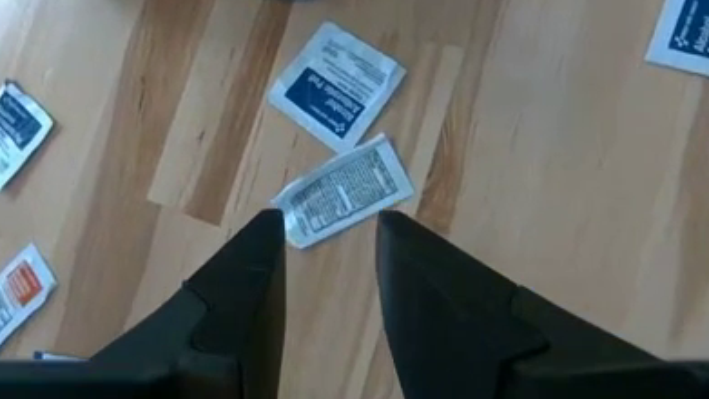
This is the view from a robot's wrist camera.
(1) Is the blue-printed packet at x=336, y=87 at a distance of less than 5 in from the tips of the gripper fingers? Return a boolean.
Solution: false
